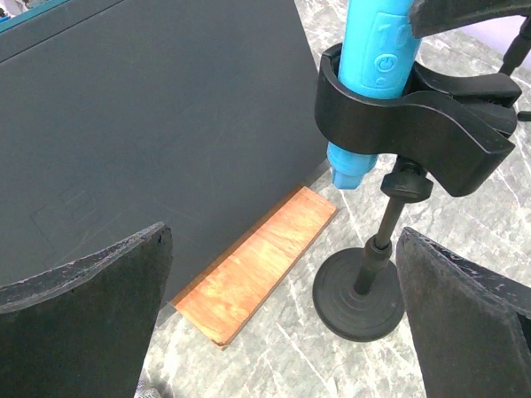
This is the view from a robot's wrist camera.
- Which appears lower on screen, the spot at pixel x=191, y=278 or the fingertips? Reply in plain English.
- The spot at pixel x=191, y=278 is lower in the photo.
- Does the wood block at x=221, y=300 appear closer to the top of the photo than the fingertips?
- No.
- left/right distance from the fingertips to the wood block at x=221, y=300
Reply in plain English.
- Around 85 mm left.
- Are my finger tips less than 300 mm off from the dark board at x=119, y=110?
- Yes
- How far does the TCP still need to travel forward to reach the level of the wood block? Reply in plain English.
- 96 mm along the approach axis.
